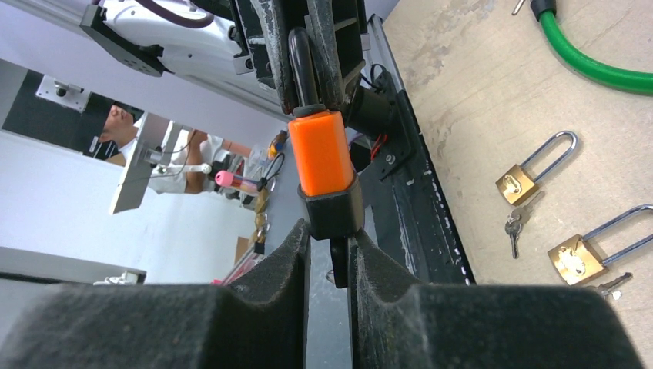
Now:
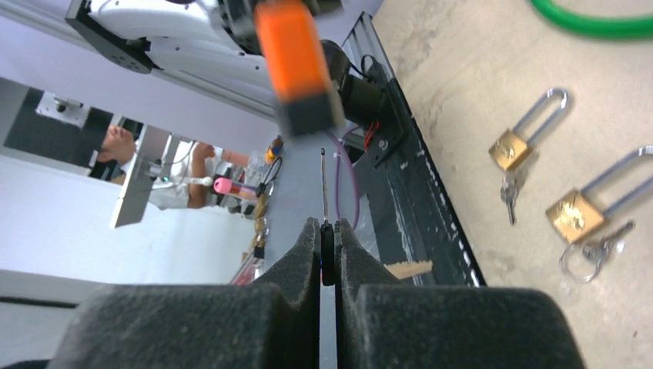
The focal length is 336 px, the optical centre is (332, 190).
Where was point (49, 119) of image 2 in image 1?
[49, 102]
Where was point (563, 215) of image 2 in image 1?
[564, 258]
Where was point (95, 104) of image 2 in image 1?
[95, 90]
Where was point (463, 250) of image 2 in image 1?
[465, 276]
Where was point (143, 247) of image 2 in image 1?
[139, 228]
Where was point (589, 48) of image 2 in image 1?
[601, 94]
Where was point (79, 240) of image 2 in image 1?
[75, 219]
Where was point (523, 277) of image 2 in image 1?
hidden
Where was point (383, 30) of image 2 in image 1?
[394, 37]
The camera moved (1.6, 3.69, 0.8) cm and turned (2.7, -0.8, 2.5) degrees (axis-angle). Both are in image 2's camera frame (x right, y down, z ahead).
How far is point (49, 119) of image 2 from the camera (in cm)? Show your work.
Match in image 1: (49, 102)
Lens distortion: small
Without the rotation = (49, 102) rotated by (-2.7, 0.8, -2.5) degrees = (57, 132)
Parallax in y = 132 - 119 = 13 px
Pixels from centre = 132 - 190 = -58 px
Depth = (focal length * move down - pixels from centre * move ahead) / parallax = (336 * 3.69 - (-58) * 0.8) / 13 = (1239.84 - (-46.4)) / 13 = 1286.24 / 13 = 98.9 cm
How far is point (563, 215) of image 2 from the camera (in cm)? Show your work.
Match in image 1: (564, 258)
Lens distortion: small
Without the rotation = (564, 258) rotated by (-2.7, 0.8, -2.5) degrees = (577, 265)
Parallax in y = 265 - 215 = 50 px
Pixels from centre = 265 - 190 = 75 px
Depth = (focal length * move down - pixels from centre * move ahead) / parallax = (336 * 3.69 - 75 * 0.8) / 50 = (1239.84 - 60) / 50 = 1179.84 / 50 = 23.6 cm
